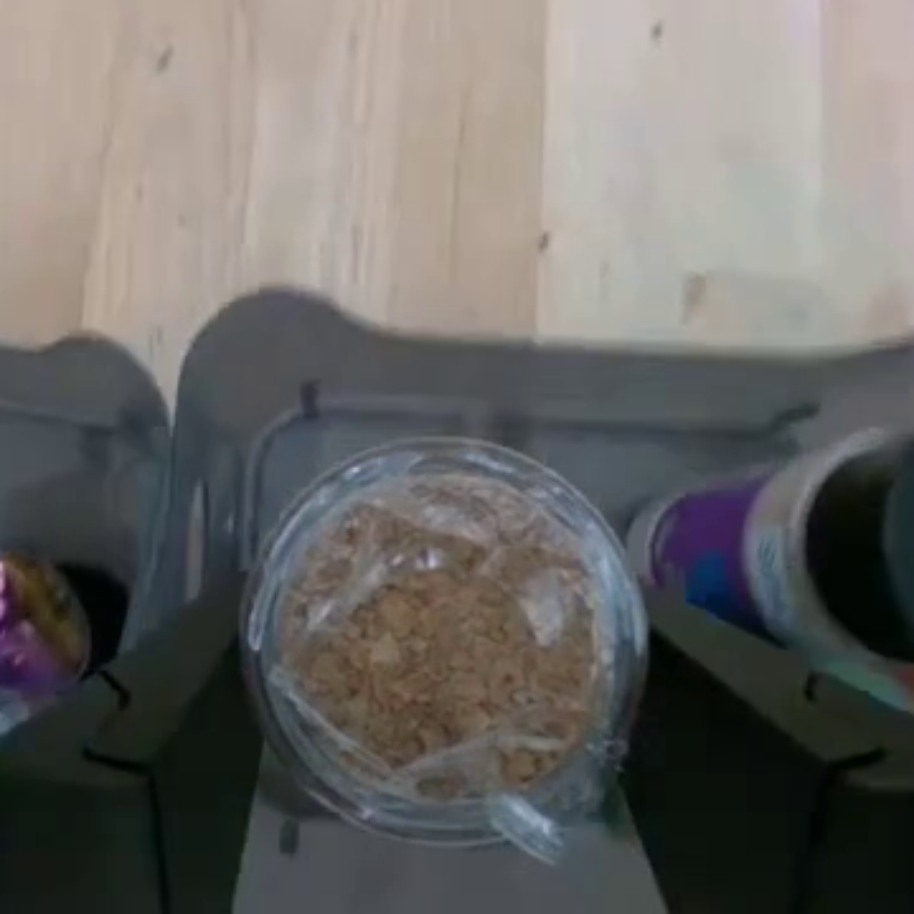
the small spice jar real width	4.1 cm
